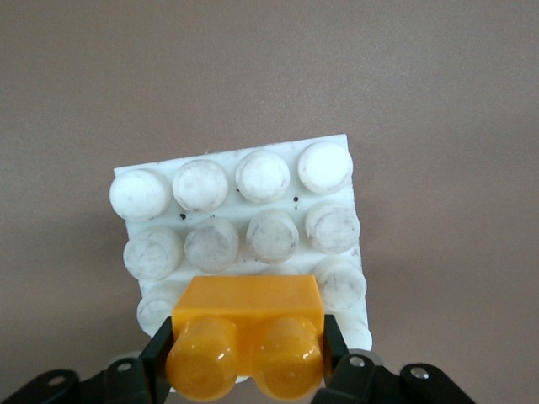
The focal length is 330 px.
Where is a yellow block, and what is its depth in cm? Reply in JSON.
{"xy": [240, 326], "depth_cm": 13.2}
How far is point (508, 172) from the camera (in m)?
0.185
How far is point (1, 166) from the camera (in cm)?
18.0
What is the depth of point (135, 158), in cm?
18.2
